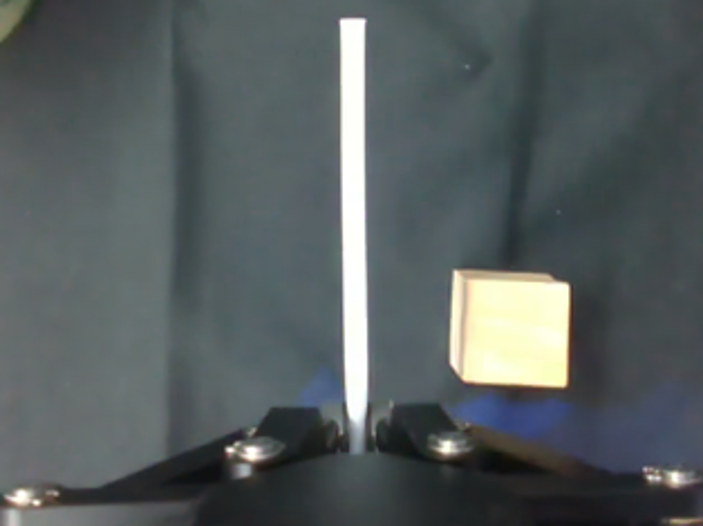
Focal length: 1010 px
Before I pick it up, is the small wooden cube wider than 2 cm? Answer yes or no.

Yes.

